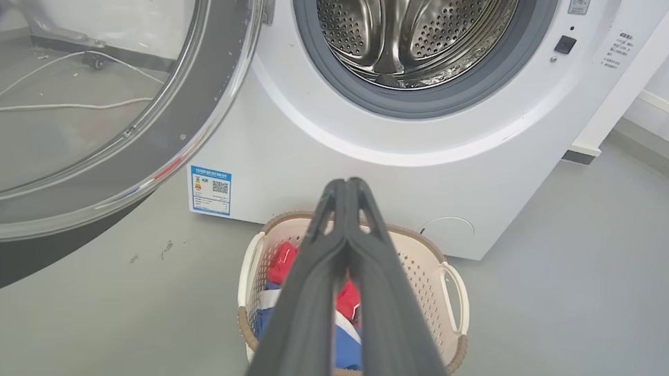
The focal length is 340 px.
From the viewpoint of this photo, pixel [54, 337] is 50.5 cm away.
Comparing pixel [620, 39] and pixel [220, 352], the more distant object is pixel [220, 352].
In this image, pixel [598, 267] is behind pixel [229, 322] by roughly 26.3 cm.
Relative to the camera, pixel [307, 139] sits at a depth of 54.1 cm.
